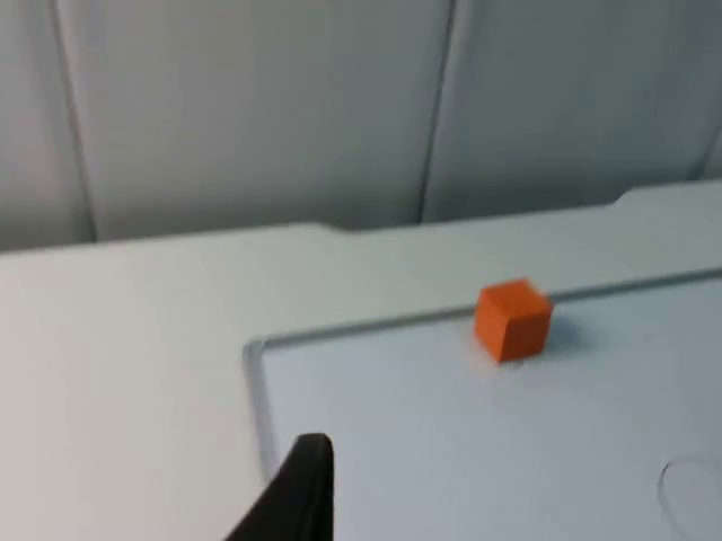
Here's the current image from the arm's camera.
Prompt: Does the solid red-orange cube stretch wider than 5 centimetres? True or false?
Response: true

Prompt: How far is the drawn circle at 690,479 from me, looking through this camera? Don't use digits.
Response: fifty-three centimetres

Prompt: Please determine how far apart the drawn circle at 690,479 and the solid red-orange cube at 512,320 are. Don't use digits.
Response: eighteen centimetres

